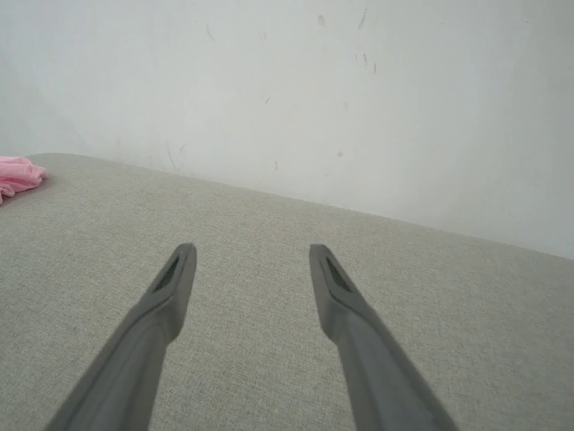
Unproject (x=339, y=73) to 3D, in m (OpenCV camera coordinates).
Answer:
(0.087, -0.237, 0.505)

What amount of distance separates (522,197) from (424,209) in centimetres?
15.4

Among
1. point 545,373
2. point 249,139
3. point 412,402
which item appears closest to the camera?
point 412,402

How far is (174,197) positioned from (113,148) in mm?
417

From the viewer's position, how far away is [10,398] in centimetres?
18.9

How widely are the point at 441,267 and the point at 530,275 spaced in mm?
117

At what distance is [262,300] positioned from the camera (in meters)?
0.279

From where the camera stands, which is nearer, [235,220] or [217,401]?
[217,401]

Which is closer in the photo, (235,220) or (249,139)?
(235,220)

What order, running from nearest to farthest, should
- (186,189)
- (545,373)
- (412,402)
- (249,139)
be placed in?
1. (412,402)
2. (545,373)
3. (186,189)
4. (249,139)

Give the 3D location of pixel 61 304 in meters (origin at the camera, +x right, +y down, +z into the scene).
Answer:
(-0.206, 0.082, 0.246)

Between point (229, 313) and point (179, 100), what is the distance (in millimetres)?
505

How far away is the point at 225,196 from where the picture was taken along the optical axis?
0.452 m

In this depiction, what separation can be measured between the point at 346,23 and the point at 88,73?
565 mm

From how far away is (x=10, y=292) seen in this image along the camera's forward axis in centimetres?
25.0

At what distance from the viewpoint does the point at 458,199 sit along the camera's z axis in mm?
568

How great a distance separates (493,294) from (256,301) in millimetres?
258

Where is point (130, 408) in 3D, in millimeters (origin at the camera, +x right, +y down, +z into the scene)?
(-32, 40, 57)

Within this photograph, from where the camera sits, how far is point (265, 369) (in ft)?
0.745

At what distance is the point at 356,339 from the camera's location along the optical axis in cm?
7.1

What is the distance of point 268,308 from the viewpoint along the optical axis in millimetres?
272

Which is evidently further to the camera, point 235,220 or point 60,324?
point 235,220

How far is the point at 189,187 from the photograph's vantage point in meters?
0.475
